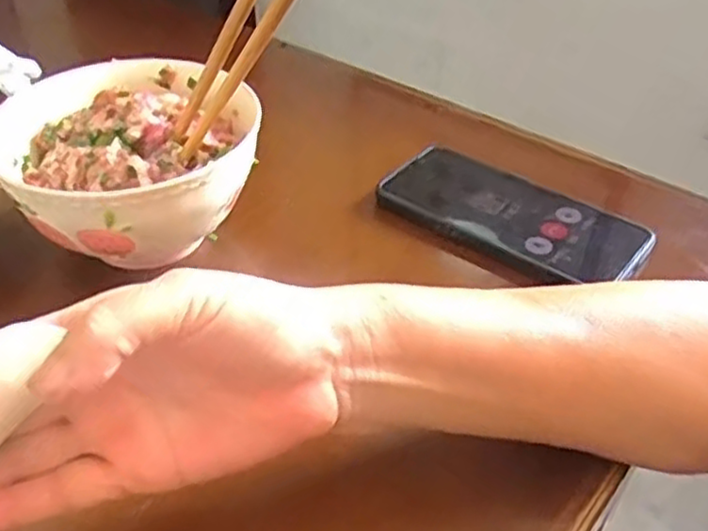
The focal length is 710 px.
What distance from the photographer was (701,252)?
0.445m

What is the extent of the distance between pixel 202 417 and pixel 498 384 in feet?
0.387

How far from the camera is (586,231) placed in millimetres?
437

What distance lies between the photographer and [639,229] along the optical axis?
442 millimetres

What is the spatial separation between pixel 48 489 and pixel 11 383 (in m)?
0.043

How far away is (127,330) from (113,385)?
0.049 m

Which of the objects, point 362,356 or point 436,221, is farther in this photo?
point 436,221

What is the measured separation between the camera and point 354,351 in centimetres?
27.2

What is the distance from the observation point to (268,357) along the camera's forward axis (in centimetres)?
25.1

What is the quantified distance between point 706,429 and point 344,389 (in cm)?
15.6

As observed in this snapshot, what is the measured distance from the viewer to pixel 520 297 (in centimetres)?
30.5

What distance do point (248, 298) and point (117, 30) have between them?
1807 mm

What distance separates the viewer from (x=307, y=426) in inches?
10.54

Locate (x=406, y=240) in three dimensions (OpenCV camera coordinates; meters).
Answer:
(0.034, -0.016, 0.459)

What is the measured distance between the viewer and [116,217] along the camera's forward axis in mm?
351

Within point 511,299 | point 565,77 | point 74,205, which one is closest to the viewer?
point 511,299

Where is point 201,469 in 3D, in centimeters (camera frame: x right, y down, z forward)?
(-5.6, 7.6, 26.3)

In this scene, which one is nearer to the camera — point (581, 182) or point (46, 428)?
point (46, 428)

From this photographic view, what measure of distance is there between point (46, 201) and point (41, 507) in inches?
6.29

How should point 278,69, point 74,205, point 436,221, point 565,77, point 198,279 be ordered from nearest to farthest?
point 198,279 → point 74,205 → point 436,221 → point 278,69 → point 565,77

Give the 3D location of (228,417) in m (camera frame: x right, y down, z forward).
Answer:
(-0.047, 0.057, 0.264)

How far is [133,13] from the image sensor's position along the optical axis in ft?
5.927

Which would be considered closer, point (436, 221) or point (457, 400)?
point (457, 400)
